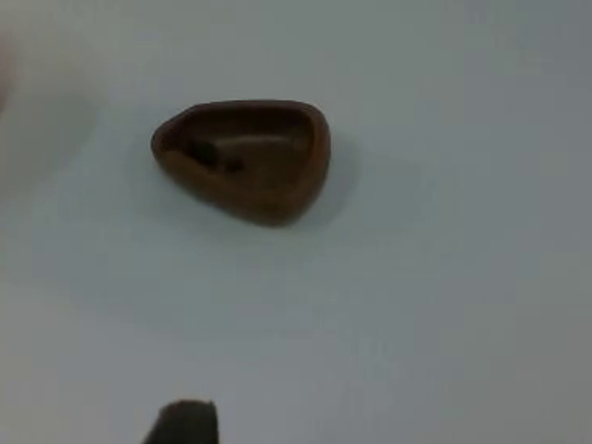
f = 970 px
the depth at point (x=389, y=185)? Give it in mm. 512
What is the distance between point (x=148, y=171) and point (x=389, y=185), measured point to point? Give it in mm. 129
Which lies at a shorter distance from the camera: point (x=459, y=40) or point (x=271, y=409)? point (x=271, y=409)
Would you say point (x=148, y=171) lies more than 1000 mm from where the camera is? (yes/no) no
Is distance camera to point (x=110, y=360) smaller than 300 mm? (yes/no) no
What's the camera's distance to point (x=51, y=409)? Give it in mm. 428
